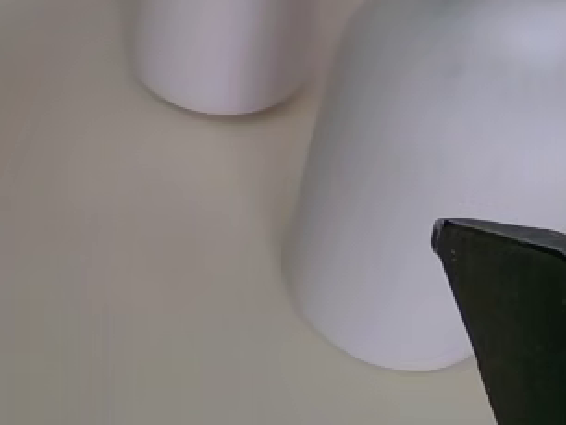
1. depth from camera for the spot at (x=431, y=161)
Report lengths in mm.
191 mm
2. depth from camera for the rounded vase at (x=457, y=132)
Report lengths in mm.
184 mm
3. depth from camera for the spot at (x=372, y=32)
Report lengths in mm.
192 mm
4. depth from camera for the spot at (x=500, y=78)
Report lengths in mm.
176 mm
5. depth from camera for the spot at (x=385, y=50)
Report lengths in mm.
187 mm
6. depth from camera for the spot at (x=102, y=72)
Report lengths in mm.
319 mm
